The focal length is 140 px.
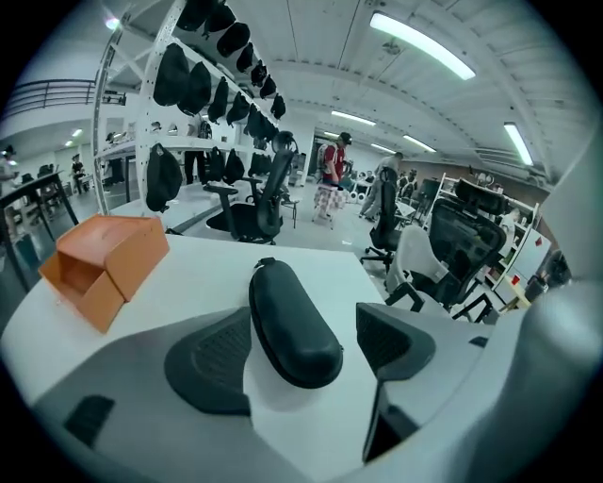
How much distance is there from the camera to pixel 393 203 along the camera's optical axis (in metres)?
1.169

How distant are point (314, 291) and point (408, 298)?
1.817 feet

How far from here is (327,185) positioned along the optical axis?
2.076 meters

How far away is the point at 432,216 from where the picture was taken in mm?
797

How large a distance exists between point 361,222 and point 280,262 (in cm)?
321.0

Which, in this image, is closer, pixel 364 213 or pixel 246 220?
pixel 246 220

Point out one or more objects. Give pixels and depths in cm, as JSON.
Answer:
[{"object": "case", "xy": [293, 325], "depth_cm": 12.3}]

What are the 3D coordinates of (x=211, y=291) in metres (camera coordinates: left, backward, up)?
(0.145, -0.194, -0.084)

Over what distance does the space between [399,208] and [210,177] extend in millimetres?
3275

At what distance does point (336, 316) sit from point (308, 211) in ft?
9.103

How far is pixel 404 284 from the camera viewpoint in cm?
51.2

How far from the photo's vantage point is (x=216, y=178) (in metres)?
0.757

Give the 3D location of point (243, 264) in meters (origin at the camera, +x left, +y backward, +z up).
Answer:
(0.116, -0.263, -0.050)

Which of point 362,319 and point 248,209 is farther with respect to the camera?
point 248,209

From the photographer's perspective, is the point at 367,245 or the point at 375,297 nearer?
the point at 375,297

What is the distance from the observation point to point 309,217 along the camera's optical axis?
2632 millimetres

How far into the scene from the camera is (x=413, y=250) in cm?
70.4

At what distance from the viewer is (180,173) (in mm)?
438
